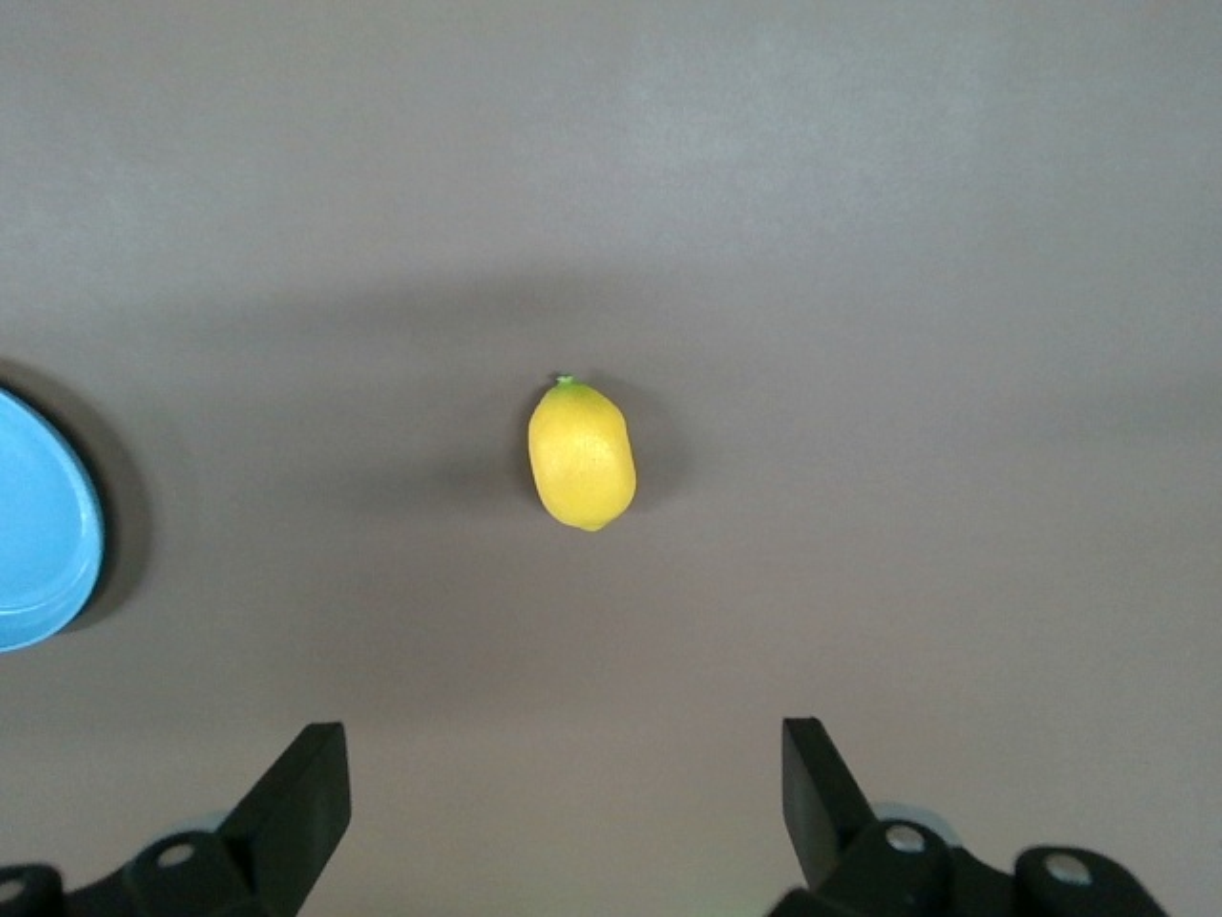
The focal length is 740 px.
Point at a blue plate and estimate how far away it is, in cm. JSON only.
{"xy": [52, 539], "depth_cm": 48.0}
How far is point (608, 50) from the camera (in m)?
0.400
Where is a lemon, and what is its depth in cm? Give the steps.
Position in the image: (583, 469)
Edges: (566, 374), (594, 530)
Apparent size = √((594 − 566)² + (530 − 374)²) = 158 px
True size ≈ 9.4 cm
Distance from the camera = focal length × true size ÷ apparent size = 740 × 9.4 ÷ 158 = 44.0 cm
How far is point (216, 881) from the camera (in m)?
0.097
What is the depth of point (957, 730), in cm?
52.4
